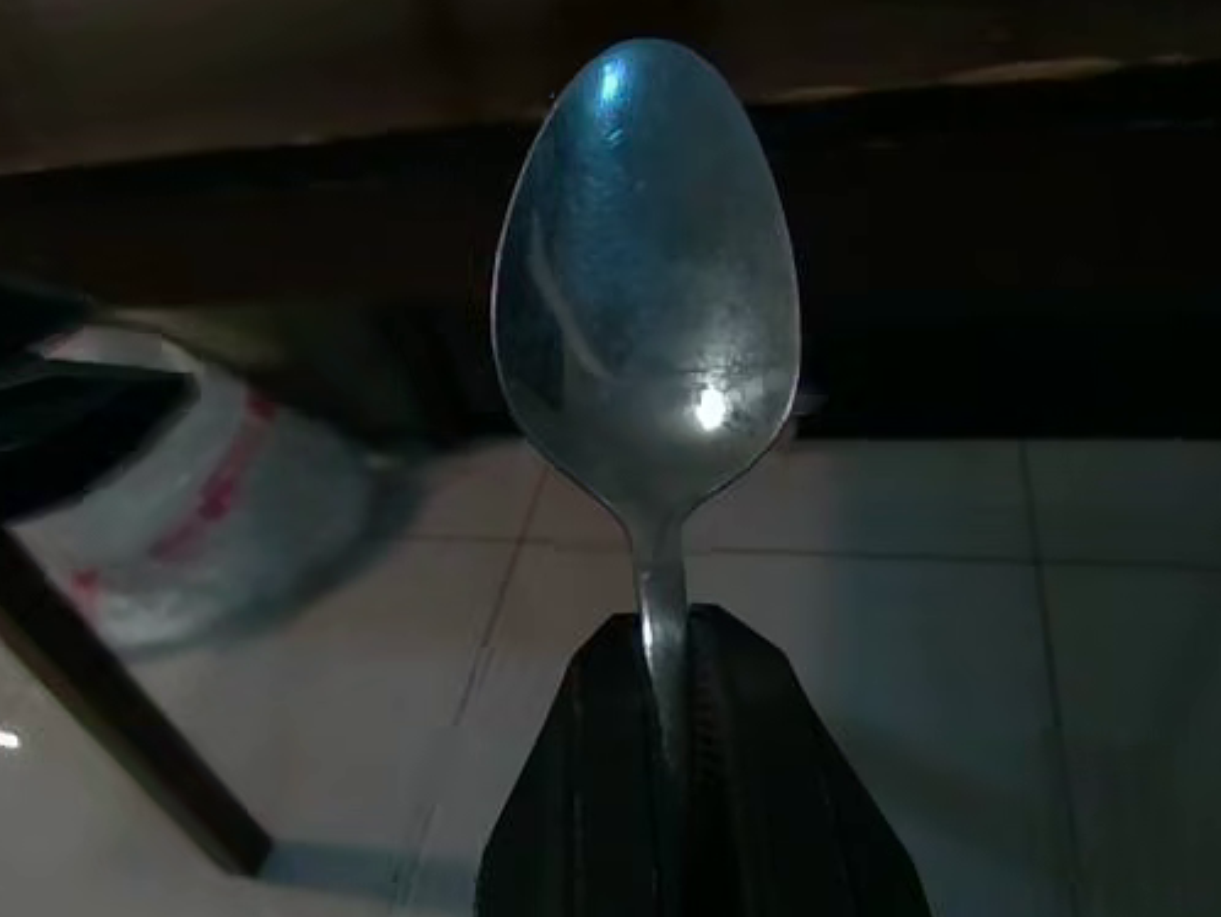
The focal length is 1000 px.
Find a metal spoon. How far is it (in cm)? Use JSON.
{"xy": [646, 337], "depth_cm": 12.3}
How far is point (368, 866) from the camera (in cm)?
87.7
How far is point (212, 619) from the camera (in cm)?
108.3
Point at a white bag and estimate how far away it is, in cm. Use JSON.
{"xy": [212, 508], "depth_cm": 108.6}
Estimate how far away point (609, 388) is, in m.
0.125
